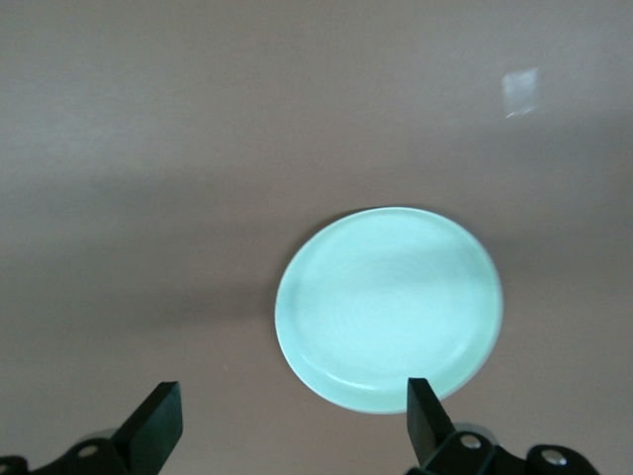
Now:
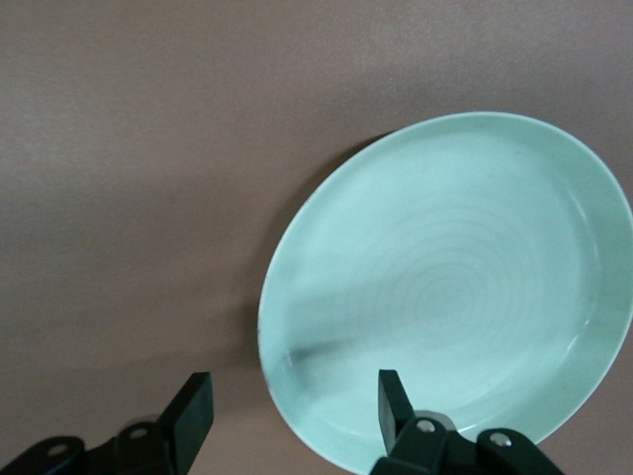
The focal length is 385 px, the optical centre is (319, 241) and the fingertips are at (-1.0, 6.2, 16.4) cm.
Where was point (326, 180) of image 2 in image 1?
[323, 229]
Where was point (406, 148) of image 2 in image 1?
[369, 218]
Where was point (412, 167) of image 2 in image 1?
[372, 229]
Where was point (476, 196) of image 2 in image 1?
[408, 249]
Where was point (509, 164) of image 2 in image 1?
[428, 234]
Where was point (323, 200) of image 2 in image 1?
[318, 238]
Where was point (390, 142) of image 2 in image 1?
[361, 215]
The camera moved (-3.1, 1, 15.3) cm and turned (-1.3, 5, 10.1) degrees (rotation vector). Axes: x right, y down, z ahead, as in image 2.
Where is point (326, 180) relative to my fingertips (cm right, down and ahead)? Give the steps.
Same point in image 1: (323, 229)
Lens distortion: small
Corrected for the turn = (323, 229) rotated by (1.3, -5, -10.1) degrees = (287, 223)
Shift in y = 223 − 180 = 43 px
Pixels from centre = 223 − 241 = -18 px
Depth = (focal length × move down − pixels from centre × move ahead) ÷ shift = (385 × 1 − (-18) × 15.3) ÷ 43 = (385 − (-275.4)) ÷ 43 = 660.4 ÷ 43 = 15.4 cm
Right of the camera = (x − centre x) × depth ÷ focal length = (326 − 319) × 15.4 ÷ 385 = 0.3 cm
Down from the camera = (y − centre y) × depth ÷ focal length = (180 − 241) × 15.4 ÷ 385 = -2.4 cm
From the fingertips = (right, down, depth) − fingertips = (0.3, -2.4, 15.4) − (-1.0, 6.2, 16.4) = (1.3, -8.6, -1.0) cm
Would closing now pinch that exact spot? no
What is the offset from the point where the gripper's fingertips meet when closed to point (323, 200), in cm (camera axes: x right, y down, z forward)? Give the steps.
Same point in image 1: (318, 238)
Lens distortion: small
Corrected for the turn = (318, 238) rotated by (1.3, -5, -10.1) degrees = (283, 232)
Shift in x = 283 − 323 = -40 px
Pixels from centre = 283 − 319 = -36 px
Depth = (focal length × move right − pixels from centre × move ahead) ÷ shift = (385 × (-3.1) − (-36) × 15.3) ÷ (-40) = (-1193.5 − (-550.8)) ÷ (-40) = -642.7 ÷ (-40) = 16.1 cm
Right of the camera = (x − centre x) × depth ÷ focal length = (323 − 319) × 16.1 ÷ 385 = 0.2 cm
Down from the camera = (y − centre y) × depth ÷ focal length = (200 − 241) × 16.1 ÷ 385 = -1.7 cm
From the fingertips = (right, down, depth) − fingertips = (0.2, -1.7, 16.1) − (-1.0, 6.2, 16.4) = (1.2, -7.9, -0.3) cm
Would closing now pinch that exact spot? no
